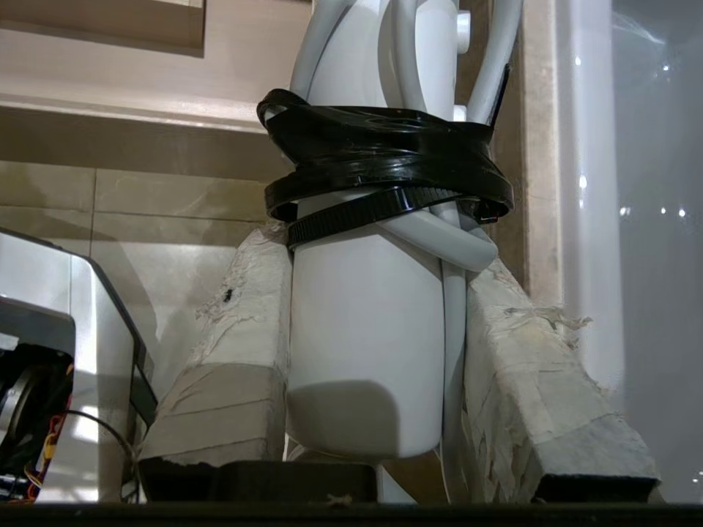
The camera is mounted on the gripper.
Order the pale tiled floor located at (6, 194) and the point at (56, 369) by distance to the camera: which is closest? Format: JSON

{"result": "point at (56, 369)"}

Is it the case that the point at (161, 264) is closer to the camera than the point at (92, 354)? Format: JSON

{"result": false}

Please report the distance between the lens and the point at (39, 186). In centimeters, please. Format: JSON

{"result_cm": 89.9}

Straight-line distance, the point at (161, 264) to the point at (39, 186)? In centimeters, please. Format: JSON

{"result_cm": 27.9}

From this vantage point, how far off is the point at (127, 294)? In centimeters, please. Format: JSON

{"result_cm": 93.3}

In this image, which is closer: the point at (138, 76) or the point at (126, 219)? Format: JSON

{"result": "point at (138, 76)"}

